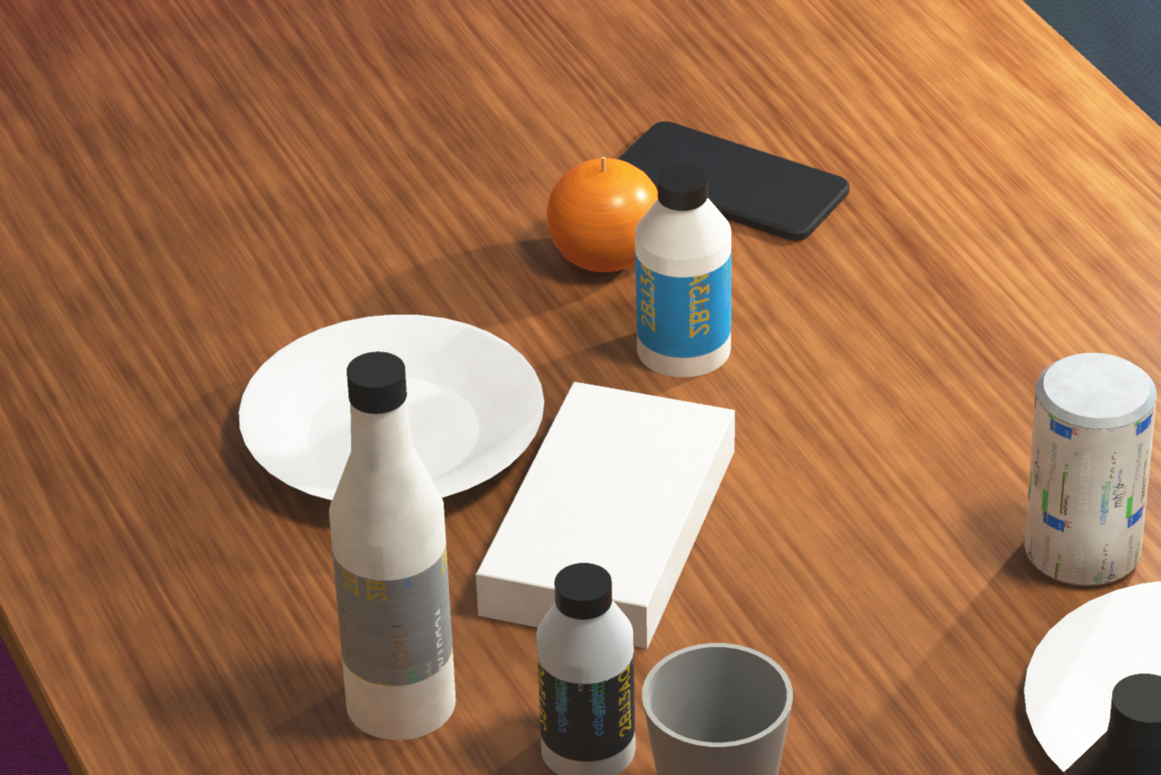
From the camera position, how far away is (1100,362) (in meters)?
1.962

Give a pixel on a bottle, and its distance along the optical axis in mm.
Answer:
(390, 564), 1837 mm

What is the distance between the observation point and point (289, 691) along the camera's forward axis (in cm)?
194.7

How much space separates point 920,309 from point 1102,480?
0.288 meters

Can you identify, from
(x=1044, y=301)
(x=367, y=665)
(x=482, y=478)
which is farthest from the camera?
(x=1044, y=301)

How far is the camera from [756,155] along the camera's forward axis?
2.328 meters

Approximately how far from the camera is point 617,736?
1873 millimetres

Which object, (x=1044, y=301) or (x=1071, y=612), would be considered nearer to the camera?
(x=1071, y=612)

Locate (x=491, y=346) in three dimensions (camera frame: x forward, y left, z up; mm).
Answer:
(2153, 54, 25)

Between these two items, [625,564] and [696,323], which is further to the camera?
[696,323]

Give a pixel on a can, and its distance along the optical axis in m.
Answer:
[1089,468], 1.941 m

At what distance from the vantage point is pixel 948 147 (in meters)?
2.344

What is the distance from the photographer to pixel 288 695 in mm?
1945

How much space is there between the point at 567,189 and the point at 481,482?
247mm

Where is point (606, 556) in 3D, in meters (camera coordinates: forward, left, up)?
(1.980, -0.014, -0.095)

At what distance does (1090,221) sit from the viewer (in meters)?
2.275

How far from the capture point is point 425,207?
2.305m

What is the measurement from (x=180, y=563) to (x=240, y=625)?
0.220 feet

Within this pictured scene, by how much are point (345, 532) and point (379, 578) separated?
0.031 meters
